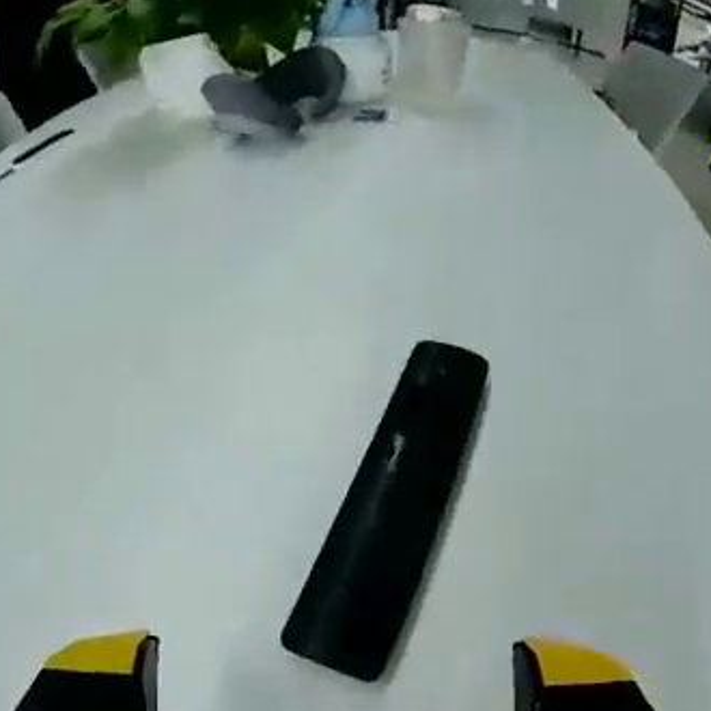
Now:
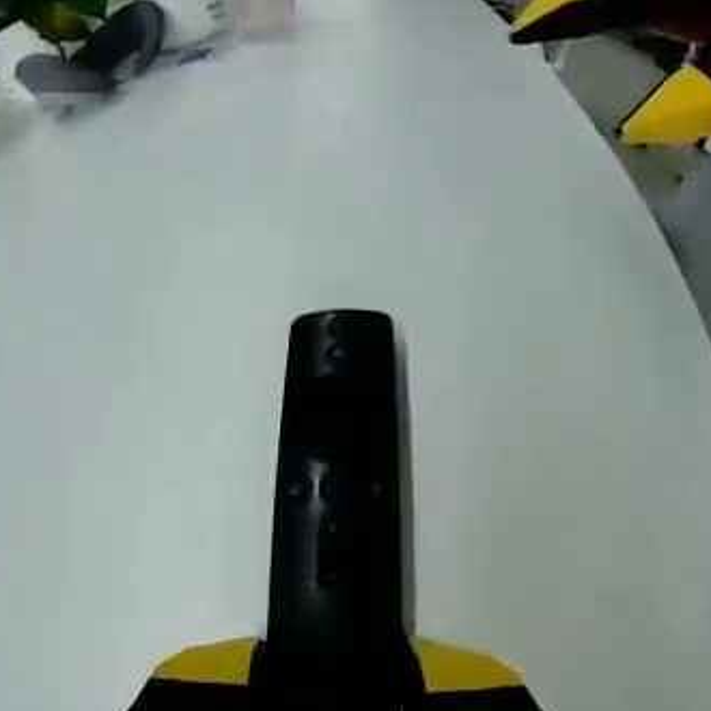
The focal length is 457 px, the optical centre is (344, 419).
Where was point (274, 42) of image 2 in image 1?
[443, 117]
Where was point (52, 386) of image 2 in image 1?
[324, 406]
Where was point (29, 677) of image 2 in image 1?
[304, 685]
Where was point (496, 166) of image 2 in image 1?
[655, 278]
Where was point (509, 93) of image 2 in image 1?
[647, 205]
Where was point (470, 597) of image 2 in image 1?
[676, 597]
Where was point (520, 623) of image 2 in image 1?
[702, 616]
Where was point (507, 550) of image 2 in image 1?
[694, 566]
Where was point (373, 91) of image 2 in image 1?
[546, 188]
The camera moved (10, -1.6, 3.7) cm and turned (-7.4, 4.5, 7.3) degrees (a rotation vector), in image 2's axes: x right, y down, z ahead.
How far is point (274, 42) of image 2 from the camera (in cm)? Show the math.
Match in image 1: (443, 117)
Lens distortion: too large to triangulate
Estimated depth ≈ 36.2 cm
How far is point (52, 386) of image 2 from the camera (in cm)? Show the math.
Match in image 1: (324, 406)
Lens distortion: too large to triangulate
Estimated depth ≈ 17.1 cm
